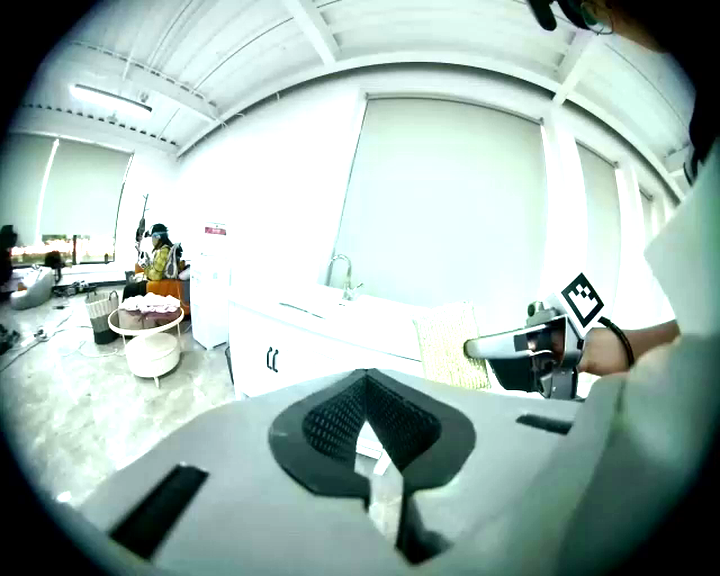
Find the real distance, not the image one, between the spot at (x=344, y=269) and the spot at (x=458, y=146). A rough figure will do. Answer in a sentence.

The distance from the spot at (x=344, y=269) to the spot at (x=458, y=146) is 1.29 m.

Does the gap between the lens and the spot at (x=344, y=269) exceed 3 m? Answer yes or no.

no

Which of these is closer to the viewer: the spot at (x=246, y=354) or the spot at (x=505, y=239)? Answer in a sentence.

Checking the spot at (x=246, y=354) against the spot at (x=505, y=239), the one with less depth is the spot at (x=246, y=354).

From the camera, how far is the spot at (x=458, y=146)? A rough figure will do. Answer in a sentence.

The spot at (x=458, y=146) appears at a camera distance of 0.96 m.

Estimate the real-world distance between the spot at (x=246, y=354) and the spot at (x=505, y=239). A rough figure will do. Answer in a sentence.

In the real scene, the spot at (x=246, y=354) and the spot at (x=505, y=239) are separated by 1.74 m, point to point.

